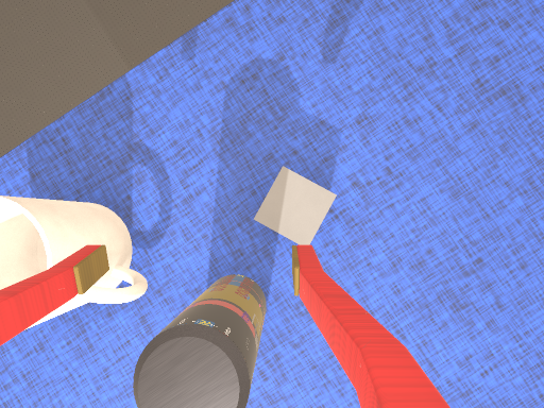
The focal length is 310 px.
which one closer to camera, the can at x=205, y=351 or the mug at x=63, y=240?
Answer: can
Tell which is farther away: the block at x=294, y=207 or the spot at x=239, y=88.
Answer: spot at x=239, y=88
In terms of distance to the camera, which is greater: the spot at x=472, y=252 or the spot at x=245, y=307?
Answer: spot at x=472, y=252
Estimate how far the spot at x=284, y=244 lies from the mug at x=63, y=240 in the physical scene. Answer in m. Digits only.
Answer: 0.160
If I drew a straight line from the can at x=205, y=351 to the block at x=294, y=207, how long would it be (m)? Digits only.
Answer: 0.119
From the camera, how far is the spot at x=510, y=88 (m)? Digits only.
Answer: 0.269
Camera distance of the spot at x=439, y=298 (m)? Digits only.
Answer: 0.263
